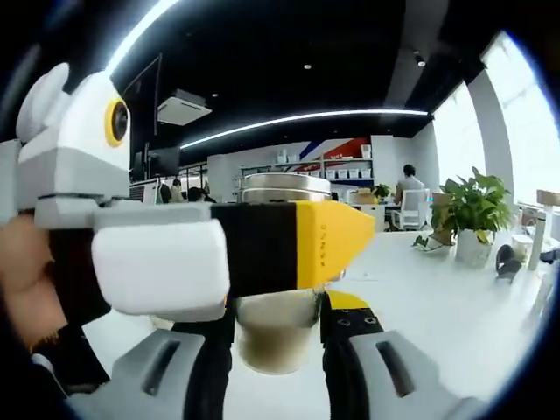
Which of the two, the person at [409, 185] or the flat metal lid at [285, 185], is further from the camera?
The farther one is the person.
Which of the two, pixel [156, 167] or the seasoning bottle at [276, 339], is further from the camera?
The farther one is pixel [156, 167].
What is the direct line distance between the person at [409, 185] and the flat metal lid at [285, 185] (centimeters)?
It's about 285.4 cm.
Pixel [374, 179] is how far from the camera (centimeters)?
About 435.6 cm from the camera.
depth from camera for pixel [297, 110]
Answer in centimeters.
Estimated at 370.7 cm.
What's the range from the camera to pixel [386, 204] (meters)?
2.530 m.
